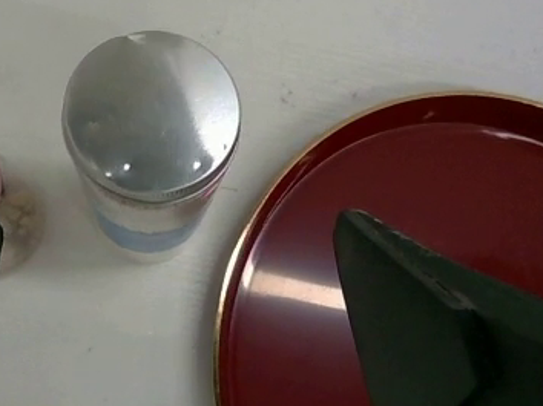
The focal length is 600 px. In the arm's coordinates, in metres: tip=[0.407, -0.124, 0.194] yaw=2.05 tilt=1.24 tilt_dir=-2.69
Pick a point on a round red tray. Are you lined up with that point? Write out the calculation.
Round red tray: pixel (506, 184)
Going straight down, the gripper lands at: (141, 307)
Offset right in the picture ≈ 0.213 m
Offset up in the picture ≈ 0.072 m
Picture right, in the arm's axes = (cos(yaw), sin(yaw)) = (cos(2.05), sin(2.05)) = (-0.461, 0.887)
Picture up, in the arm's axes = (-sin(yaw), cos(yaw)) = (-0.887, -0.461)
Move = offset right × picture right + offset up × picture up = 0.213 × (-0.461, 0.887) + 0.072 × (-0.887, -0.461) = (-0.162, 0.156) m
New position = tip + move = (0.407, -0.124) + (-0.162, 0.156) = (0.245, 0.032) m
Distance to move = √((-0.162)² + 0.156²) = 0.225 m
Lined up (within 0.02 m)? 0.225 ≥ 0.02, so no
